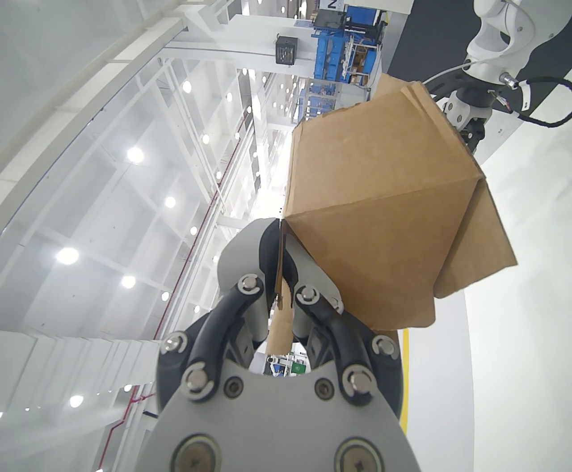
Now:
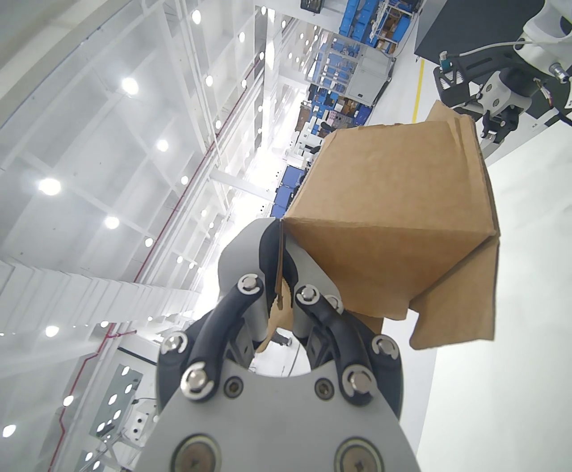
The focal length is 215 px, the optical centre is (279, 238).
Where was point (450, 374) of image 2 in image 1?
[491, 388]
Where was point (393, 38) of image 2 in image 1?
[364, 71]
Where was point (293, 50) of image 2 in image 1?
[277, 99]
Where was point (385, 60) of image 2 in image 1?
[361, 92]
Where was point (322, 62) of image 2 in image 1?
[304, 105]
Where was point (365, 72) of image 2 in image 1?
[344, 105]
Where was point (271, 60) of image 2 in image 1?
[258, 112]
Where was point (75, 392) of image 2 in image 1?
[104, 464]
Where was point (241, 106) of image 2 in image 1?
[237, 155]
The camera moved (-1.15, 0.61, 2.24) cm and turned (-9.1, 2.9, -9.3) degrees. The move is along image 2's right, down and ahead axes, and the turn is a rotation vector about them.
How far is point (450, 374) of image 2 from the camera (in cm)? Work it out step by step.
In image 1: (491, 388)
Lens distortion: too large to triangulate
Depth by eye ≈ 45.4 cm
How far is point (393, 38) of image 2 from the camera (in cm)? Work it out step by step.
In image 1: (364, 71)
Lens distortion: too large to triangulate
Depth by eye ≈ 498.7 cm
